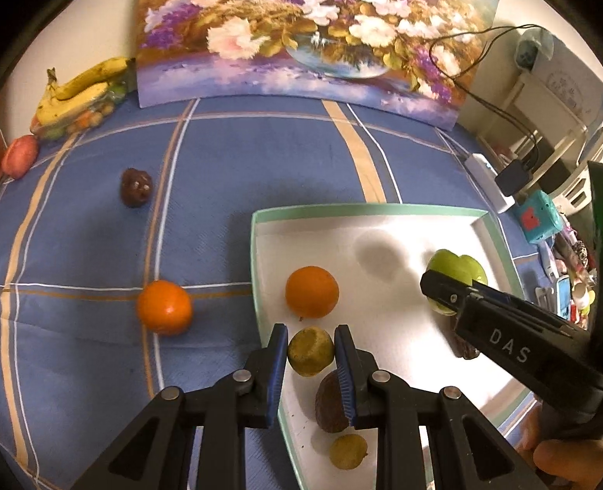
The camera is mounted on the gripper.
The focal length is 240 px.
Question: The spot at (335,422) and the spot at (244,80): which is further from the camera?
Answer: The spot at (244,80).

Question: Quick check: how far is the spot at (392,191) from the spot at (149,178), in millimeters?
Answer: 238 mm or so.

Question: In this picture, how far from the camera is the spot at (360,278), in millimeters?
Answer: Around 182 mm.

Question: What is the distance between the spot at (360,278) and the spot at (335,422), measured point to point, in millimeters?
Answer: About 109 mm, straight-line.

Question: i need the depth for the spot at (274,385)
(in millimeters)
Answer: Estimated at 70 mm.

